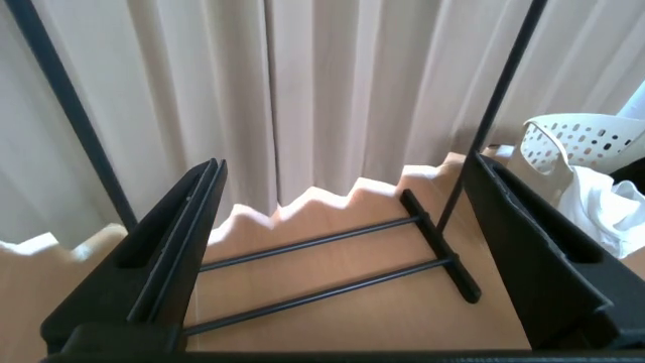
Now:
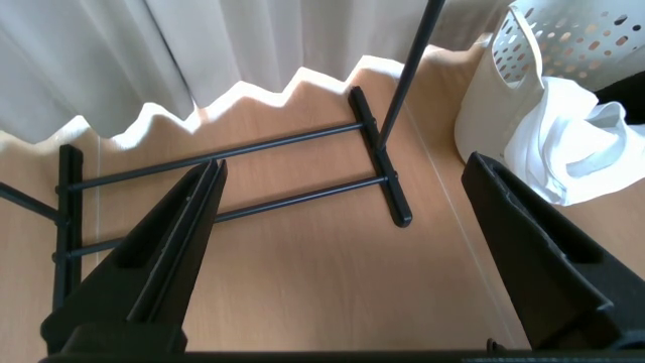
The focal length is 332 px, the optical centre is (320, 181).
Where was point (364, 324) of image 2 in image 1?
out of view
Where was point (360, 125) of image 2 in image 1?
[416, 218]
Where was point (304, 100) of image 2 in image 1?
[363, 202]
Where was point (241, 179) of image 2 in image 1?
[322, 266]
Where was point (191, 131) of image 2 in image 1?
[271, 227]
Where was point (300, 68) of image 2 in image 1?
[359, 177]
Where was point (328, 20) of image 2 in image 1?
[385, 139]
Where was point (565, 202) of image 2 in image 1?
[621, 251]
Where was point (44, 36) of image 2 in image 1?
[195, 149]
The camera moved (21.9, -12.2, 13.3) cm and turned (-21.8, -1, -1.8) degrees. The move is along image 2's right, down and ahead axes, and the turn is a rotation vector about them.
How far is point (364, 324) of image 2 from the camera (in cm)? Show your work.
In image 1: out of view, so can't triangulate
Depth by eye ≈ 70.0 cm
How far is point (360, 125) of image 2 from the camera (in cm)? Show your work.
In image 1: (416, 218)
Lens distortion: small
Without the rotation = (416, 218) rotated by (21.8, 1, 1.8) degrees = (426, 92)
Parallax in x = 426 - 360 = 66 px
Pixels from centre = 426 - 320 = 106 px
Depth = (focal length * move right - pixels from centre * move ahead) / parallax = (332 * 21.9 - 106 * 13.3) / 66 = (7270.8 - 1409.8) / 66 = 5861 / 66 = 88.8 cm
